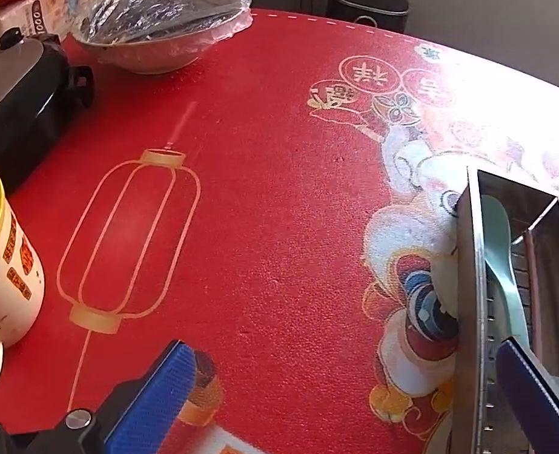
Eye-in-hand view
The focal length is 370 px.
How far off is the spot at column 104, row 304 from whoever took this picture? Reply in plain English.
The camera is separated from the spot at column 104, row 304 by 22.2 centimeters.
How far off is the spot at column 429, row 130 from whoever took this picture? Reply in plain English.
The camera is separated from the spot at column 429, row 130 by 33.9 centimeters.
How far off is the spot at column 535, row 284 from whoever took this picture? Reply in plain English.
The camera is separated from the spot at column 535, row 284 by 23.9 centimeters.
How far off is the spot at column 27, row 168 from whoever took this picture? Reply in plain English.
The camera is separated from the spot at column 27, row 168 by 27.8 centimeters.
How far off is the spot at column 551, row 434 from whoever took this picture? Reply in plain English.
The camera is separated from the spot at column 551, row 434 by 6.5 centimeters.
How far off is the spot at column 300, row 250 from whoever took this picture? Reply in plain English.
The camera is separated from the spot at column 300, row 250 by 25.3 centimeters.
